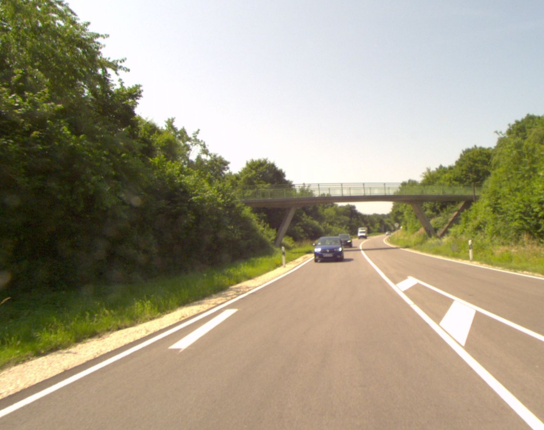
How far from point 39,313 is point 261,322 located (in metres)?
5.23

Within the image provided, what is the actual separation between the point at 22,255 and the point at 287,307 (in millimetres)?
7595

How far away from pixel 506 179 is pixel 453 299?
679 inches

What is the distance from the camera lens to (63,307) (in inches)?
414

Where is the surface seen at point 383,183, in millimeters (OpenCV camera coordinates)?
(12121, -3259, 41528)

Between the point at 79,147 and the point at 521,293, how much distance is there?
12.2 m

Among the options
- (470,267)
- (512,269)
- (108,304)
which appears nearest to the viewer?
(108,304)

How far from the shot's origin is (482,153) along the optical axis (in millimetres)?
61606

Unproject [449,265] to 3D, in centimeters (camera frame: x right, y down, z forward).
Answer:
(837, 236, 1764)

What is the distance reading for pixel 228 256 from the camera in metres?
26.0

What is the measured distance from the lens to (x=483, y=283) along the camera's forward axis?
1158 cm

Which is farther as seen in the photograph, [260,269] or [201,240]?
[201,240]

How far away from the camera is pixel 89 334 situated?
301 inches

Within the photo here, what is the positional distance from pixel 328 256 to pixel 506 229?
37.3 feet

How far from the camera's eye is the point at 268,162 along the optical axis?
183ft

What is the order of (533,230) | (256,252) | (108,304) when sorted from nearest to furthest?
(108,304) → (533,230) → (256,252)

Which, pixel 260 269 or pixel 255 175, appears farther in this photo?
pixel 255 175

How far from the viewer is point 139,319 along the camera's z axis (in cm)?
911

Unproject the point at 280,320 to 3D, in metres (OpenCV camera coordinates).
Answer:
(0.25, 2.14, 8.10)

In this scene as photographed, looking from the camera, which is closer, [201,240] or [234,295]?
[234,295]

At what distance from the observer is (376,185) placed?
41233 mm

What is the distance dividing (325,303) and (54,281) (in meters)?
8.10

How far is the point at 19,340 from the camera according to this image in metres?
7.05
